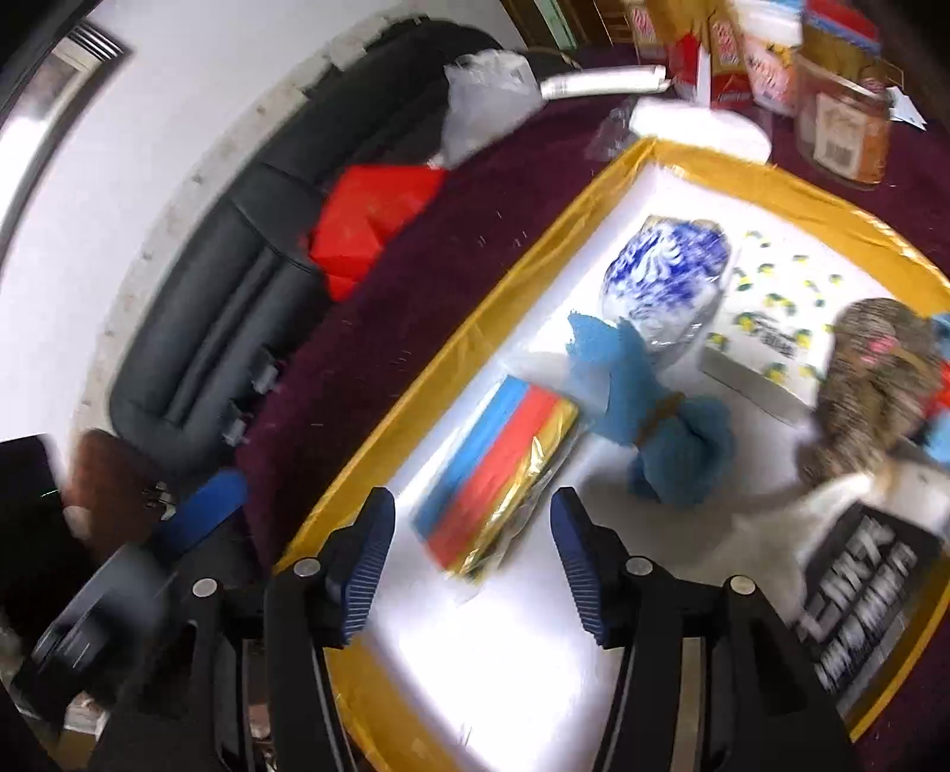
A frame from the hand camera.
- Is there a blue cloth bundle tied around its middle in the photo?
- Yes, there is.
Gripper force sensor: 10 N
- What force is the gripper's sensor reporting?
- The gripper's force sensor is reporting 10 N.
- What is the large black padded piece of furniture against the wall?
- It is a black sofa.
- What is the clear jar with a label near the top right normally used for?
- It is normally used for storing things such as food.
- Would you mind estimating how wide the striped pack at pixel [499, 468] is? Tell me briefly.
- Somewhere near 1.5 inches.
